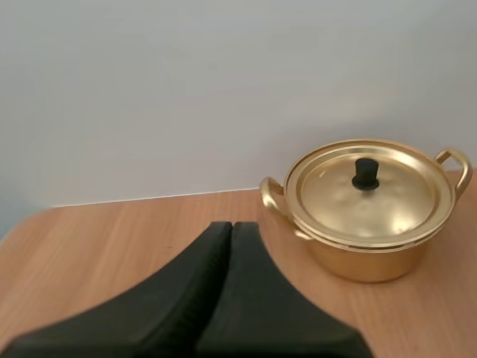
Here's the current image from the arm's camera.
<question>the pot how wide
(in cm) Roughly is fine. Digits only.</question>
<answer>17</answer>
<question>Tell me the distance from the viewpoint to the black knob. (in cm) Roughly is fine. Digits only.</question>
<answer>38</answer>
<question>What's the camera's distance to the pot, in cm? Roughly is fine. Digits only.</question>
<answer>37</answer>
